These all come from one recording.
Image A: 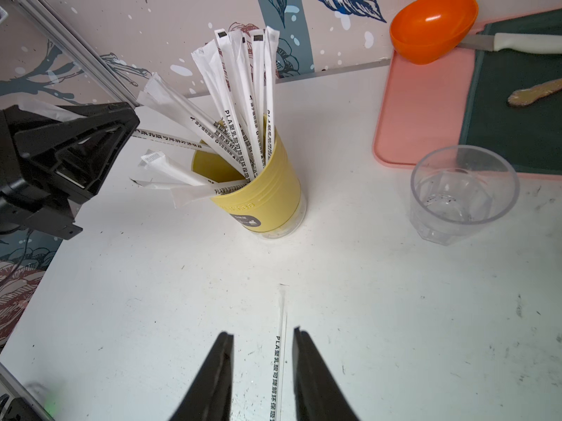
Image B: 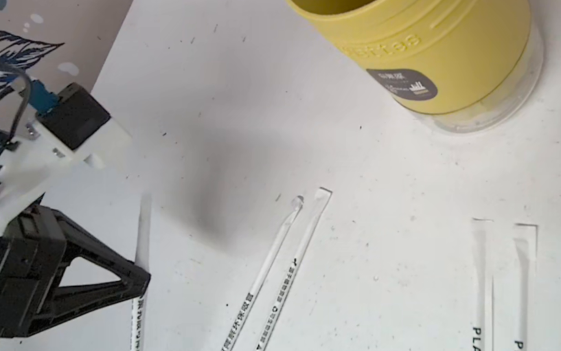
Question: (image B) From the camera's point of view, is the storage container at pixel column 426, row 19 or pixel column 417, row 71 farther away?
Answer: pixel column 417, row 71

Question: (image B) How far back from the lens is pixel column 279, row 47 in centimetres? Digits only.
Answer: 49.0

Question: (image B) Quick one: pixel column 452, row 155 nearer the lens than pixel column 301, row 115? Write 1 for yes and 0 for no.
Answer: 1

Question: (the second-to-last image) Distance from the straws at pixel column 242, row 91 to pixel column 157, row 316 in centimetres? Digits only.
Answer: 37.1

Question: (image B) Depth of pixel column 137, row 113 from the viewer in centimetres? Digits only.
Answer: 63.7

